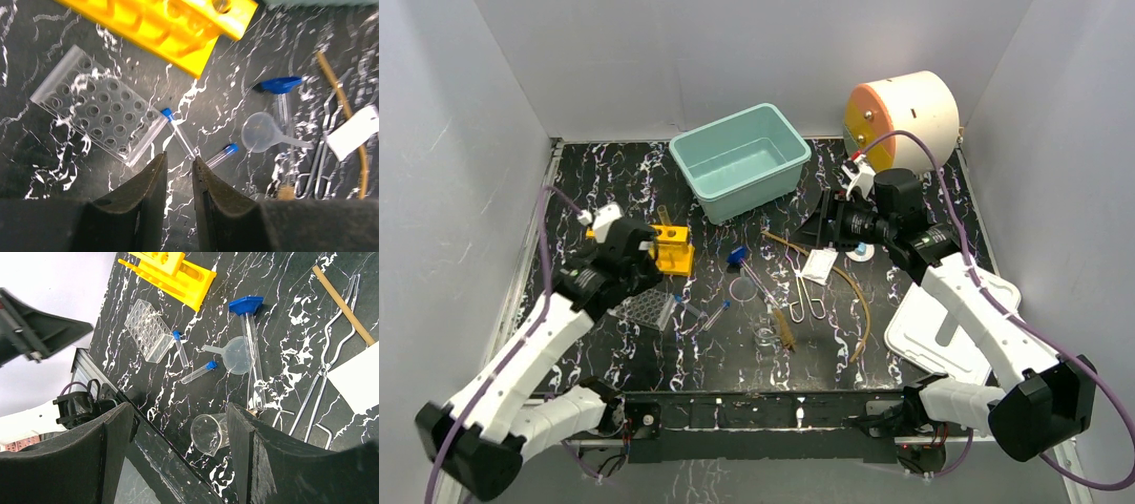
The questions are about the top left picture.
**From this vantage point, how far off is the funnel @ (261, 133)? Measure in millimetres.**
I'd say 363 millimetres.

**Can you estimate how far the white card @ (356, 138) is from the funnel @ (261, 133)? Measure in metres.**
Best guess: 0.193 metres.

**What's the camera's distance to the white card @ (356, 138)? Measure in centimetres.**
Maybe 41.0 centimetres.

